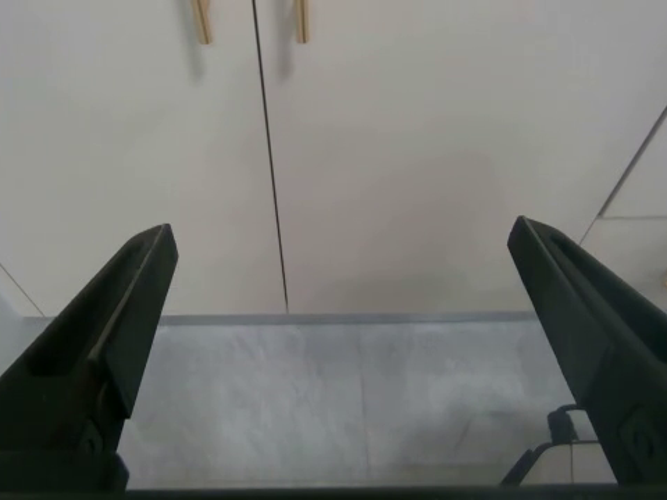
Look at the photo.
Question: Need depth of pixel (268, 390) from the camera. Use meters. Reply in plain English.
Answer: 0.709 m, roughly.

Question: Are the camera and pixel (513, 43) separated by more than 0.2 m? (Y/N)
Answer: Y

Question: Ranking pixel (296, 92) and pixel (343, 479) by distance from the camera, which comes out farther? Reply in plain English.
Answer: Pixel (343, 479), it's more distant.

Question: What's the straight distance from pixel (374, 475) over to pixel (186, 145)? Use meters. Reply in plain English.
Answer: Straight line: 0.512 m.

